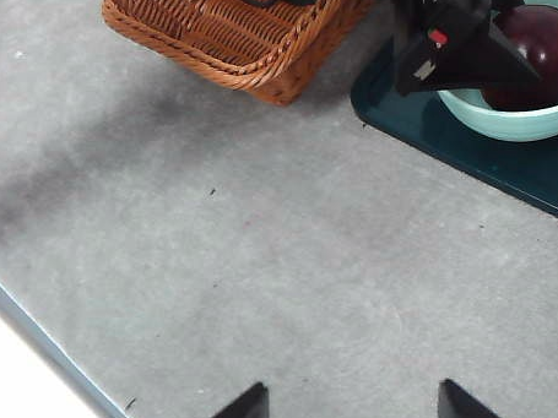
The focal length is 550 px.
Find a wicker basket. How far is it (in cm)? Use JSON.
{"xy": [282, 65], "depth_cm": 36.0}
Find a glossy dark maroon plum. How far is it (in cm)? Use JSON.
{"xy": [541, 30], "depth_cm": 31.3}
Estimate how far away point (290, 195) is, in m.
0.391
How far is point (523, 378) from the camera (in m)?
0.302
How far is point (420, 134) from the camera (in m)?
0.378
